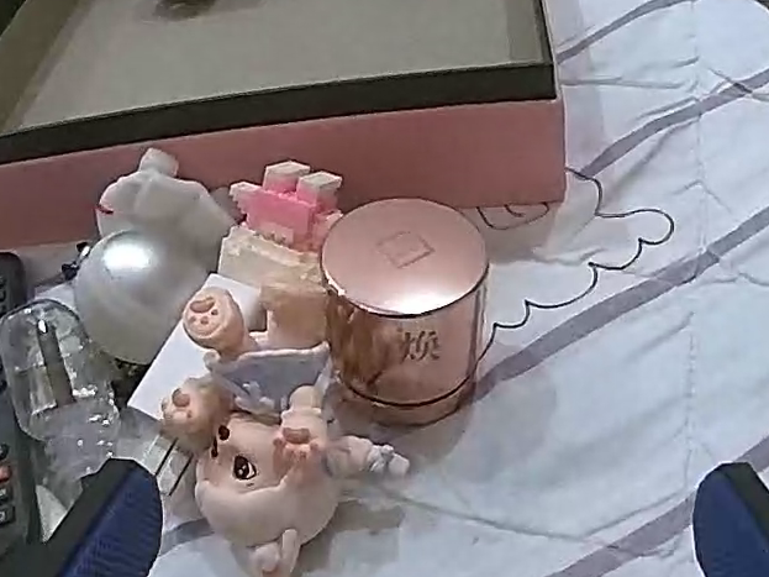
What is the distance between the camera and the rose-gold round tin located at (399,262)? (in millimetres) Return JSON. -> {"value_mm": 202}
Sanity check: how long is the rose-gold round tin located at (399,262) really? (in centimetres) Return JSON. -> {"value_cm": 6.5}
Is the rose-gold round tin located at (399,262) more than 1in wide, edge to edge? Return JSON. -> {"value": true}
